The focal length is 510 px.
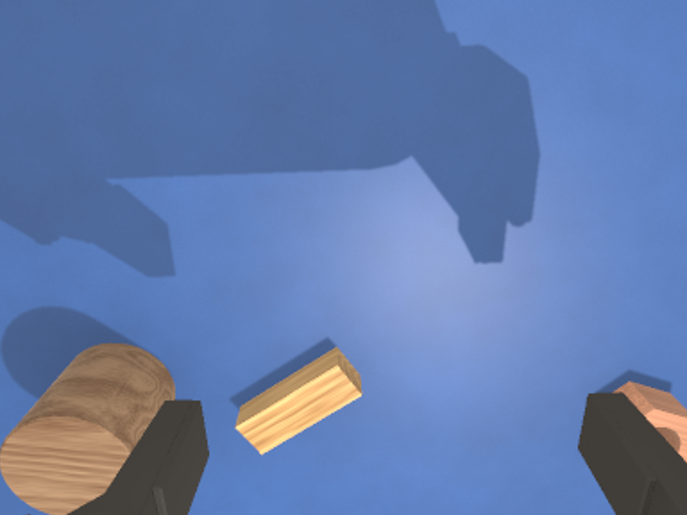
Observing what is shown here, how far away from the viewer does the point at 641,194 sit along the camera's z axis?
0.197 meters

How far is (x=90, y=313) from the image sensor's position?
0.211 meters

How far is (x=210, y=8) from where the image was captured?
0.568 feet

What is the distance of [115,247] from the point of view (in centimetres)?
20.1

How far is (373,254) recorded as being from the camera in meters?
0.204

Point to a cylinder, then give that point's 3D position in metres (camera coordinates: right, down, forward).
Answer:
[84, 428], at (-0.085, 0.057, 0.172)

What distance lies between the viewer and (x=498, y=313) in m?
0.214

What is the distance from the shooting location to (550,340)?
0.219m

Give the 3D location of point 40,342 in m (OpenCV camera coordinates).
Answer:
(-0.124, 0.036, 0.215)

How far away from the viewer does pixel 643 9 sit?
0.174m

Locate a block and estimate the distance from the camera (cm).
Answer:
(299, 401), 21.1 cm
